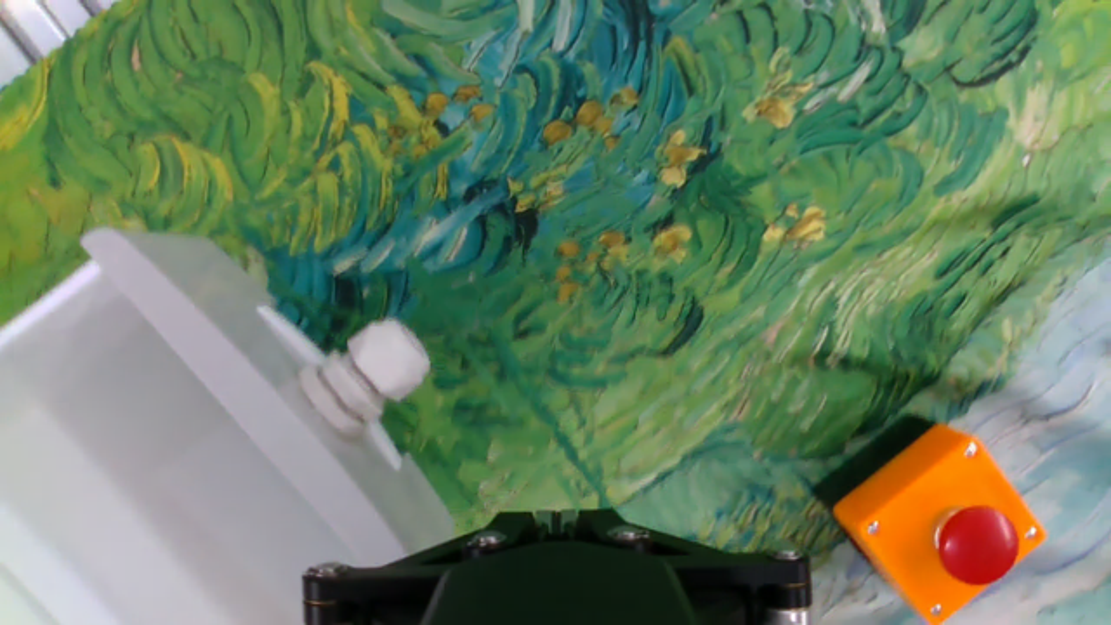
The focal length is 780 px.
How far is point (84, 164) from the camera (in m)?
0.407
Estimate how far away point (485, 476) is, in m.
0.442
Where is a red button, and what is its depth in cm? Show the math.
Location: (953, 525)
Edges: (949, 573), (1006, 516)
Size in pixels = sqrt((1006 - 949)**2 + (573 - 516)**2) = 81 px
True size ~ 3.8 cm
Distance from the camera = focal length * true size / size in pixels = 780 * 3.8 / 81 = 36.6 cm
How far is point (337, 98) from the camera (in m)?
0.415
